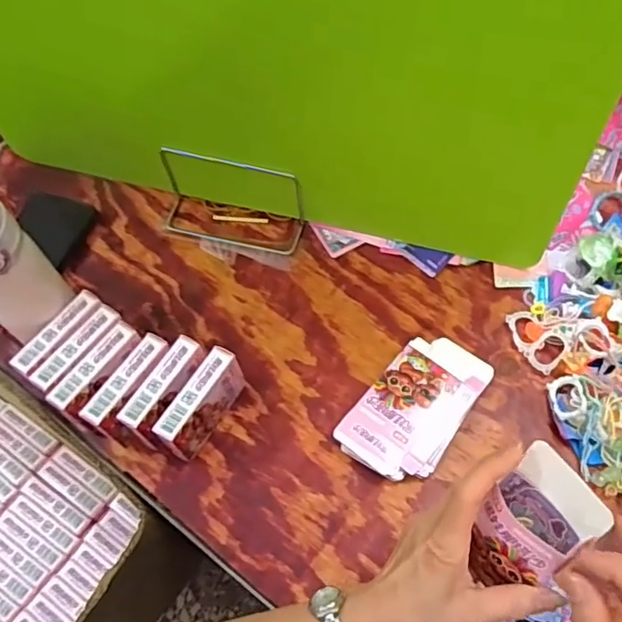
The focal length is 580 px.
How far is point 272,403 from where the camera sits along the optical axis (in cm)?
57.0

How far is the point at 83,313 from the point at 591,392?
18.93 inches

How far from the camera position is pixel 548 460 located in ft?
1.109

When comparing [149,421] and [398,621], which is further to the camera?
[149,421]

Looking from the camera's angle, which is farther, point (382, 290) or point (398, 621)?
point (382, 290)

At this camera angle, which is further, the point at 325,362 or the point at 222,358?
the point at 325,362

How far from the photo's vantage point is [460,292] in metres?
0.623

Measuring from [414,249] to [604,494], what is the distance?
0.315 meters

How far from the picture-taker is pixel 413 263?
0.637 meters

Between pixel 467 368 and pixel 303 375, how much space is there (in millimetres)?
164

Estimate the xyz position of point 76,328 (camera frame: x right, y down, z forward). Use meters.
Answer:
(-0.211, 0.020, 0.555)

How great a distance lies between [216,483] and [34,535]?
0.253 metres

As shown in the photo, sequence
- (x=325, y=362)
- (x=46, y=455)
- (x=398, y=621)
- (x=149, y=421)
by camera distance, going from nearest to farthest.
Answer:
(x=398, y=621), (x=149, y=421), (x=325, y=362), (x=46, y=455)

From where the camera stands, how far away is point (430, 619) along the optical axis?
338 millimetres

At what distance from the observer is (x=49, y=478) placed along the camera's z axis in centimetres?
67.8

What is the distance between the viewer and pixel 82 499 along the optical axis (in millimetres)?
653

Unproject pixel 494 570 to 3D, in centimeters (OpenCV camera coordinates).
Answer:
(12.3, 17.3, 36.1)

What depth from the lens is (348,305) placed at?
0.621 m

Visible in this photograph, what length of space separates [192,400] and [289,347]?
13.2 centimetres

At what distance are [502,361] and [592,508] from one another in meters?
0.270

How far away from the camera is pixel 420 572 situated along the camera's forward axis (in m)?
0.345

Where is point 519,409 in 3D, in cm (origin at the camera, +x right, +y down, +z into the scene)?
(20.7, 9.7, 55.0)

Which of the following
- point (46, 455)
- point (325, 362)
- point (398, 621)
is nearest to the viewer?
point (398, 621)
